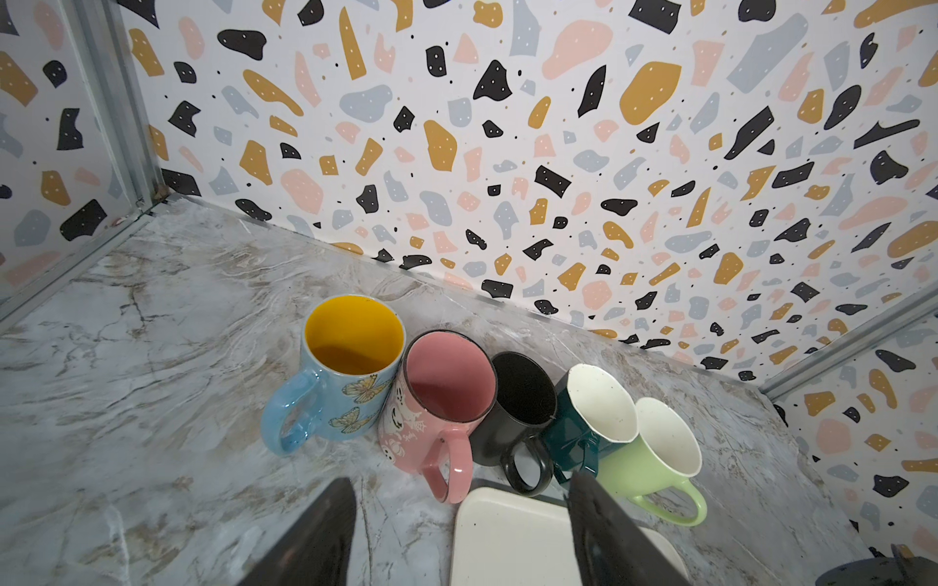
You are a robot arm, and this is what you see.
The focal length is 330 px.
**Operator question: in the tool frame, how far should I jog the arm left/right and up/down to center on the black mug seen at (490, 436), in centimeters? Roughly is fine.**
Right: 3cm and down: 17cm.

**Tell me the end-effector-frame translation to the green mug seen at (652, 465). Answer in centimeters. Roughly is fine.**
Right: 20cm, down: 20cm and forward: 17cm.

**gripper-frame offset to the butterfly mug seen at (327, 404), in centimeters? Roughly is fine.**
Left: 11cm, down: 10cm and forward: 15cm.

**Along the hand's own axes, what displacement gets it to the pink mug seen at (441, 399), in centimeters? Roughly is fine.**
Left: 2cm, down: 16cm and forward: 22cm.

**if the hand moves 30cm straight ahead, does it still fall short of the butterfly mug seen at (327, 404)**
Nope.

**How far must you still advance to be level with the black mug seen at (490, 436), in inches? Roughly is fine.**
Approximately 7in.

